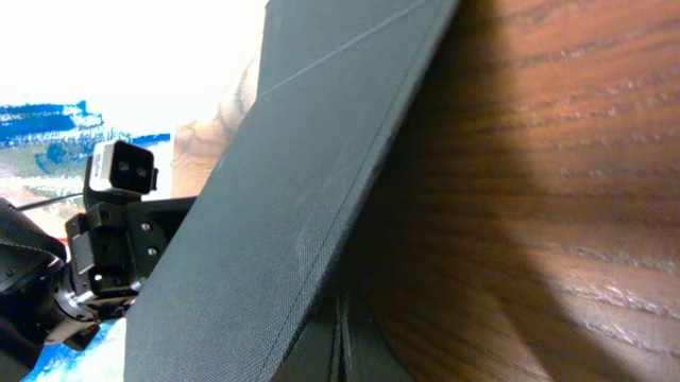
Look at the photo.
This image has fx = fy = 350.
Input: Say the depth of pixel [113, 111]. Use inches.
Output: 37.6 in
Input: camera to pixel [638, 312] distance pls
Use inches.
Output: 2.6 in
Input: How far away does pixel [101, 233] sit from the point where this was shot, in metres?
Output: 0.249 m
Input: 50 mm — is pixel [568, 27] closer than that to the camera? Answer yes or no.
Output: no
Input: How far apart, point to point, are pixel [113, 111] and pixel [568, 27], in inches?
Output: 44.2 in
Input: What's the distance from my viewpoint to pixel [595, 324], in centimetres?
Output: 7.3 cm
